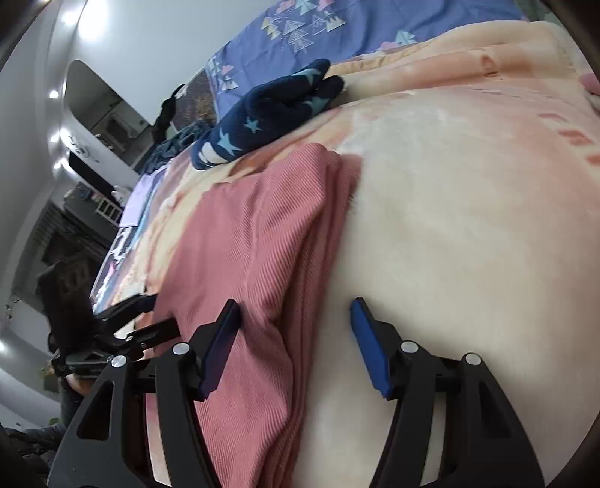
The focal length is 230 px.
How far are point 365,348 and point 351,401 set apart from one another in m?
0.028

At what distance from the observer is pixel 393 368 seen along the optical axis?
6.7 centimetres

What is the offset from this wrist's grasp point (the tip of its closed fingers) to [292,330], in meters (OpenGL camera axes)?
(-0.003, -0.008, 0.016)

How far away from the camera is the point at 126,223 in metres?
0.902

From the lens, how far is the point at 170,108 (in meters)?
1.143

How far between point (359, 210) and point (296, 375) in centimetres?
10.6

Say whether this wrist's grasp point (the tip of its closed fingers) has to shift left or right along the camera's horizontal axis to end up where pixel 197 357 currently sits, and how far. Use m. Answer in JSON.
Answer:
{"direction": "left", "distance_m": 0.038}

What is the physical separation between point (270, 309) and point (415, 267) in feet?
0.247

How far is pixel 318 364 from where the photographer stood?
10.6 centimetres

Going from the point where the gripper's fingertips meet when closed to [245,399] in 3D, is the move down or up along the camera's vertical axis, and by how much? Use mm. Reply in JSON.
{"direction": "down", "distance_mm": 51}

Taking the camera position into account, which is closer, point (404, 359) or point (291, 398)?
point (404, 359)

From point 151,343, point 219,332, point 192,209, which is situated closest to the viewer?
point 219,332

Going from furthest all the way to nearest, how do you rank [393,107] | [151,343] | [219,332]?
[393,107] → [151,343] → [219,332]

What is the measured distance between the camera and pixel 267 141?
31.7 centimetres

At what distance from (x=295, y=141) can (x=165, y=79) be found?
165.7 centimetres

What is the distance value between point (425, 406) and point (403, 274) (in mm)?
69

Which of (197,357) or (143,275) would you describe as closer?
(197,357)

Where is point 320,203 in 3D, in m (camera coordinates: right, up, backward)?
(0.015, 0.024, -0.138)

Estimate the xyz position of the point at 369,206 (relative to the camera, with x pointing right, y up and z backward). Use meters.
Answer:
(0.047, 0.024, -0.142)

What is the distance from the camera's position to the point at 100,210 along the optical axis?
321.7 cm

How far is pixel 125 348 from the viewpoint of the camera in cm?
13.0

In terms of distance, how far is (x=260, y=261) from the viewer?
12.7cm

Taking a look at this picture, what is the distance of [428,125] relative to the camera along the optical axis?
0.145 m

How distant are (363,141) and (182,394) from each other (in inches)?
8.26

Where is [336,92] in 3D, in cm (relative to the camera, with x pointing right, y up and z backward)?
(6.9, 25.8, -32.9)

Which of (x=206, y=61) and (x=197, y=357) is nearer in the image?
(x=197, y=357)

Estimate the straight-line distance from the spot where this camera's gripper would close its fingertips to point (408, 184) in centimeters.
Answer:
10.2
